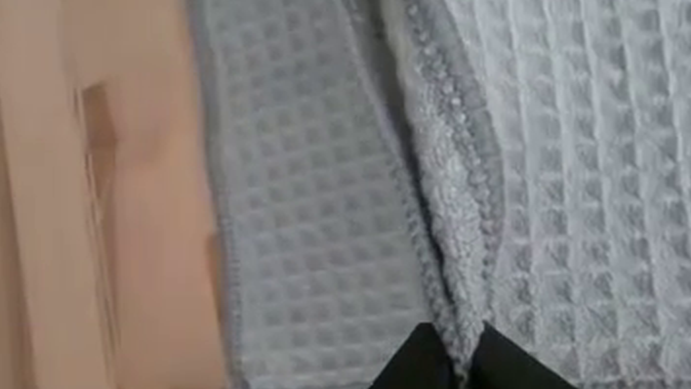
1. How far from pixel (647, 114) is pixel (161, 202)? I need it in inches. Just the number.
5.6
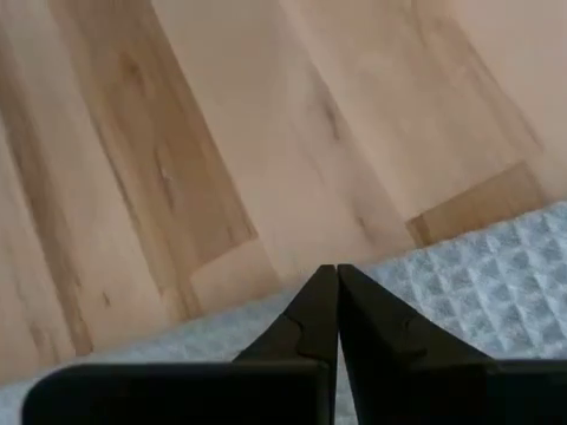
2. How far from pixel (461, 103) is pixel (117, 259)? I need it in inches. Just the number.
4.9
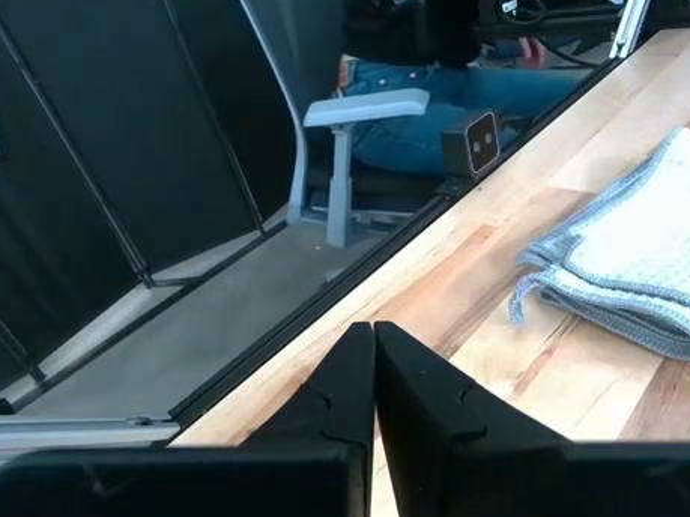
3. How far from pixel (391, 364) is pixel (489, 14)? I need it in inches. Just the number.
34.1
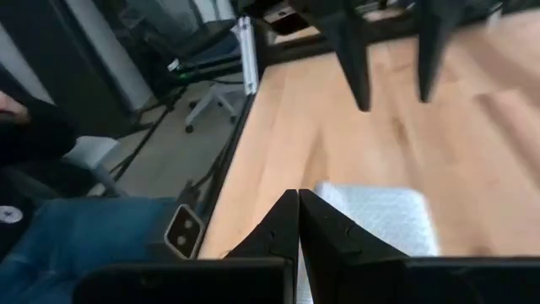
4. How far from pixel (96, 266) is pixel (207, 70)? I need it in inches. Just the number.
19.6
